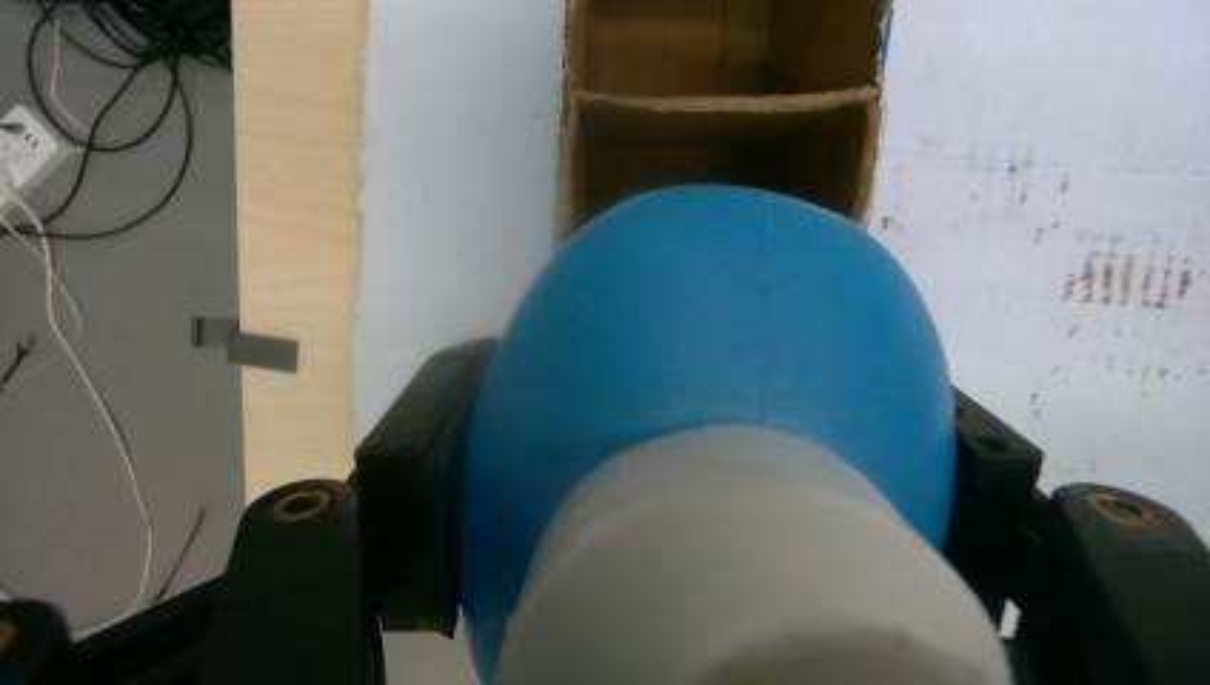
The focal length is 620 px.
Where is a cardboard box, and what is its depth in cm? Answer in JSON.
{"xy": [692, 78], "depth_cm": 33.6}
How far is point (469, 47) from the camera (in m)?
0.348
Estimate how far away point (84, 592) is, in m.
1.157
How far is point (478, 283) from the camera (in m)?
0.370
